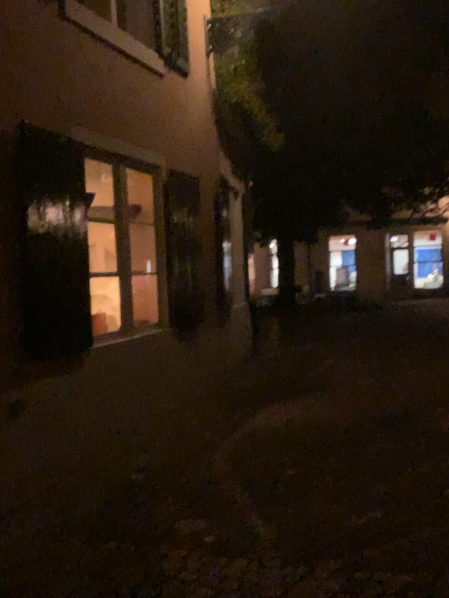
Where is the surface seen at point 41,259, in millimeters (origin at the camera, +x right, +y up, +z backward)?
(-1172, 258, -4743)

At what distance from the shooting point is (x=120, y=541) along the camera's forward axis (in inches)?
148

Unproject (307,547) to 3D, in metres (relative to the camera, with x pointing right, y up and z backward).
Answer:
(0.41, -1.23, -3.58)

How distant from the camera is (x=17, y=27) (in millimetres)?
4629

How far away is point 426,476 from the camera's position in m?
4.53

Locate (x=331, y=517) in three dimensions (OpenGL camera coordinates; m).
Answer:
(0.58, -1.19, -3.96)

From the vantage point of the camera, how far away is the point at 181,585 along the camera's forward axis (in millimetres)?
3241

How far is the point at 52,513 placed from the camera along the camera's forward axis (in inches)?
164

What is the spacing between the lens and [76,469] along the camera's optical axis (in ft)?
15.6

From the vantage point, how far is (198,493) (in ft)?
14.6

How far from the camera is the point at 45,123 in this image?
16.1ft

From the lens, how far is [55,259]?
4.89m
